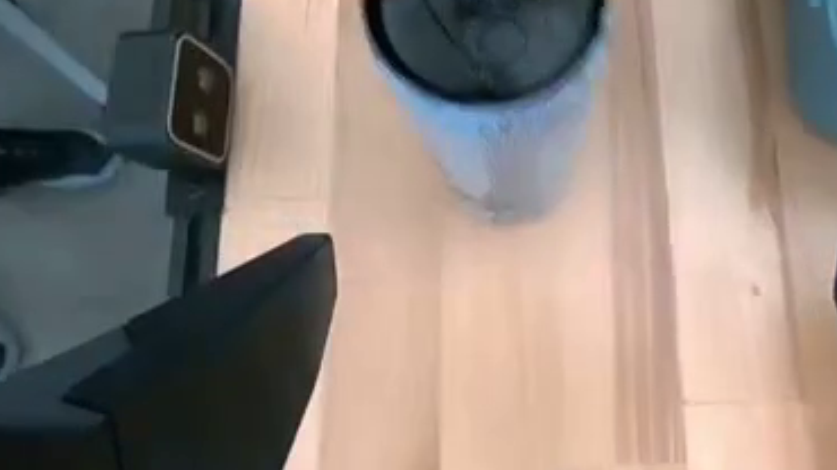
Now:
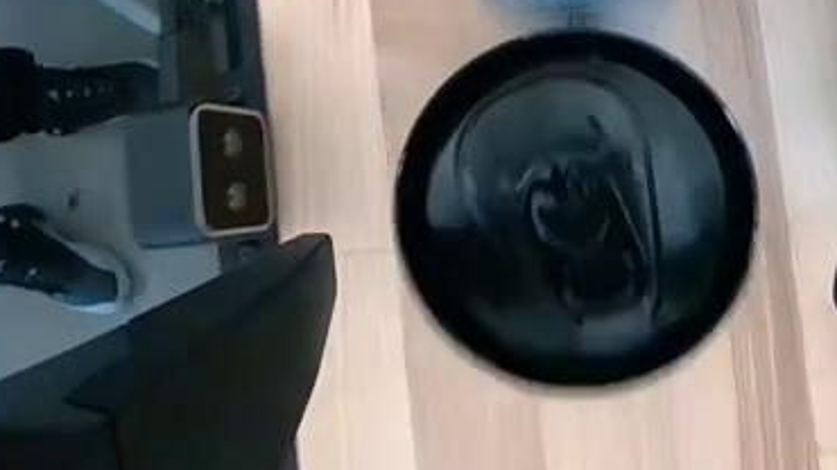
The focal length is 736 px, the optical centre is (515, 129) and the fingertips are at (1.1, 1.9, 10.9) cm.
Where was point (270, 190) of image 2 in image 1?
[227, 135]
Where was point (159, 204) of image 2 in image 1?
[134, 107]
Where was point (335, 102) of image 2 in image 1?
[295, 80]
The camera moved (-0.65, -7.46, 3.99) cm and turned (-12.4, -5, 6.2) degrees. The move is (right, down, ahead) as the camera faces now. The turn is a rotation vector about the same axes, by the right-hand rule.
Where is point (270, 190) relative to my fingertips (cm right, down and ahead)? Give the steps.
Match in image 1: (227, 135)
Lens distortion: small
Corrected for the turn = (227, 135) rotated by (12.4, 5, -6.2) degrees = (288, 4)
Disparity in y = 4 - 190 = -186 px
Pixels from centre = 4 - 129 = -125 px
Depth = (focal length * move down - pixels from centre * move ahead) / disparity = (736 * (-7.46) - (-125) * 3.99) / (-186) = (-5490.56 - (-498.75)) / (-186) = -4991.81 / (-186) = 26.8 cm
Right of the camera = (x - centre x) * depth / focal length = (270 - 515) * 26.8 / 736 = -8.9 cm
Down from the camera = (y - centre y) * depth / focal length = (190 - 129) * 26.8 / 736 = 2.2 cm
From the fingertips = (right, down, depth) - fingertips = (-8.9, 2.2, 26.8) - (1.1, 1.9, 10.9) = (-10.0, 0.3, 15.9) cm
Is that point where the fingertips would close? no
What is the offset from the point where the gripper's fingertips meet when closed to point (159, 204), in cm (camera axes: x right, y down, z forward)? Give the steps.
Match in image 1: (134, 107)
Lens distortion: small
Corrected for the turn = (134, 107) rotated by (12.4, 5, -6.2) degrees = (196, -14)
Disparity in y = -14 - 204 = -218 px
Pixels from centre = -14 - 129 = -143 px
Depth = (focal length * move down - pixels from centre * move ahead) / disparity = (736 * (-7.46) - (-143) * 3.99) / (-218) = (-5490.56 - (-570.57)) / (-218) = -4919.99 / (-218) = 22.6 cm
Right of the camera = (x - centre x) * depth / focal length = (159 - 515) * 22.6 / 736 = -10.9 cm
Down from the camera = (y - centre y) * depth / focal length = (204 - 129) * 22.6 / 736 = 2.3 cm
From the fingertips = (right, down, depth) - fingertips = (-10.9, 2.3, 22.6) - (1.1, 1.9, 10.9) = (-12.0, 0.4, 11.7) cm
Is that point where the fingertips would close? no
